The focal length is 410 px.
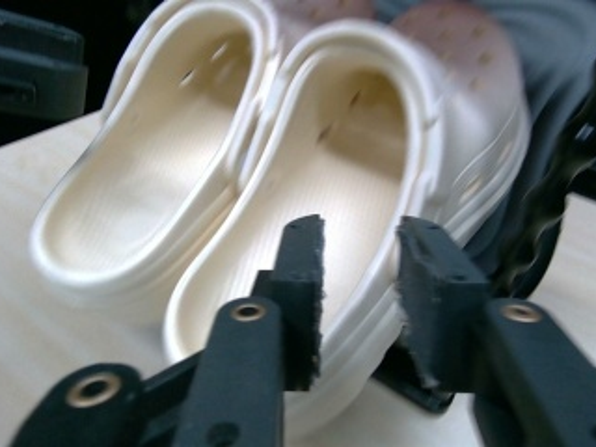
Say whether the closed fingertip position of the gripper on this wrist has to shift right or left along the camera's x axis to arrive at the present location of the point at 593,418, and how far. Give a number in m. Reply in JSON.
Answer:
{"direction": "right", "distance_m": 0.018}

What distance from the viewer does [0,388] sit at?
0.904 feet

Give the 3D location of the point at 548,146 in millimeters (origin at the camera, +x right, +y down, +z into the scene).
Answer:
(160, -49, 246)

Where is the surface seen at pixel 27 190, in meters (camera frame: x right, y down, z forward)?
(-0.273, -0.033, 0.427)

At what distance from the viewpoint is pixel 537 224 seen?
163 mm

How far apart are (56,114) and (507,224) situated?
23.4 cm

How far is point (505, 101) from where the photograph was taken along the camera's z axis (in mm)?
199

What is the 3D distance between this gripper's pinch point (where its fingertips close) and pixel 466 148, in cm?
11.0

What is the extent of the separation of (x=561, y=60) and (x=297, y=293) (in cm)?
29.8

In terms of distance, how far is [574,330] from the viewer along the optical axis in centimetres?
32.2

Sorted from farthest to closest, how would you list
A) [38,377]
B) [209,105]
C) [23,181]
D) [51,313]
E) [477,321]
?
[23,181]
[51,313]
[38,377]
[209,105]
[477,321]

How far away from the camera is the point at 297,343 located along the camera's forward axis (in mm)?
79

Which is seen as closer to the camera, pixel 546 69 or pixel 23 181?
pixel 546 69

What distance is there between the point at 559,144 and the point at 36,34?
0.228 metres

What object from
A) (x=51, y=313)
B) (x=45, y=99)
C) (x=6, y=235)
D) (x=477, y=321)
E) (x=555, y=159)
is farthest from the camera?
(x=6, y=235)

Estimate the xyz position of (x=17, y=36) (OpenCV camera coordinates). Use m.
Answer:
(-0.124, -0.083, 0.188)

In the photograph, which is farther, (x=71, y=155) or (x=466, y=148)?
(x=71, y=155)

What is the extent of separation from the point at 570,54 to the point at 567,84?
0.027 m

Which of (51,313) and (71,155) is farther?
(71,155)

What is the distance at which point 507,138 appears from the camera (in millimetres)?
206

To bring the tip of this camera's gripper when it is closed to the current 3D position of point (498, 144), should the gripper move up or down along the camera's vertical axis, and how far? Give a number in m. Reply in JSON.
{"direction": "up", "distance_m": 0.047}

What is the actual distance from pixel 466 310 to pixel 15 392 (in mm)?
308

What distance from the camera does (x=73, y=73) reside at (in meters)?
0.182

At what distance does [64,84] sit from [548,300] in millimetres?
384

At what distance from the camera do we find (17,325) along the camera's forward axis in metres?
0.311

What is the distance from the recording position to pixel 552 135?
0.248 meters

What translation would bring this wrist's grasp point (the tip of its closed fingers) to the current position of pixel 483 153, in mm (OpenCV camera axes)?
(76, -41, 84)
